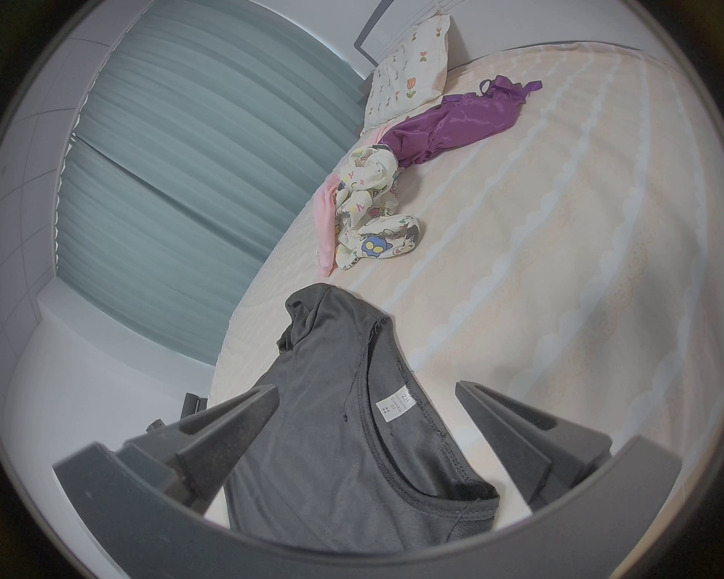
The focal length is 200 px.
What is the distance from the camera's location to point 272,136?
1.081 metres

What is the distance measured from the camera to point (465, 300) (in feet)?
0.523

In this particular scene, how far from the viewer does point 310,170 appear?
1.307 m

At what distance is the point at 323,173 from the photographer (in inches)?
52.96

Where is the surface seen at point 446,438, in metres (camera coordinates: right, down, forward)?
(0.062, 0.109, 0.114)

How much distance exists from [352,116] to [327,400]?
1.718 m

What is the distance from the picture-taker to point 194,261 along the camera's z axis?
1.365 meters

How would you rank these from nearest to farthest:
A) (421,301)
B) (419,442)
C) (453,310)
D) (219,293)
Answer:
(419,442) < (453,310) < (421,301) < (219,293)

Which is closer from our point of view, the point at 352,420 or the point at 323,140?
the point at 352,420

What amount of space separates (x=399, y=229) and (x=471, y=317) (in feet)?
0.443

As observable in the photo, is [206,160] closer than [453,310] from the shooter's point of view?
No

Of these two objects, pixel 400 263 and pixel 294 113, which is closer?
pixel 400 263

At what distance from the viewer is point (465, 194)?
0.212 metres

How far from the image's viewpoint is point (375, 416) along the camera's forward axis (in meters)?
0.163

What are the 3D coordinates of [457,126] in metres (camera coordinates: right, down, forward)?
(0.152, -0.258, 0.234)

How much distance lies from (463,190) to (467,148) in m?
0.110

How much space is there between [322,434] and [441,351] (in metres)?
0.162

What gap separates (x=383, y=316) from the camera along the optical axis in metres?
0.219

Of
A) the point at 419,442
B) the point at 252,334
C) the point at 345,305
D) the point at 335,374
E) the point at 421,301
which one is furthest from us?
the point at 252,334

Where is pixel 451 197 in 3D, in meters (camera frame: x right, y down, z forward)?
(0.119, -0.121, 0.229)

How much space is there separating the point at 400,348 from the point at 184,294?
2.164m

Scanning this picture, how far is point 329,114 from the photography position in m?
1.115

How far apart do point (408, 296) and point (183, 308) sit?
2.296 meters
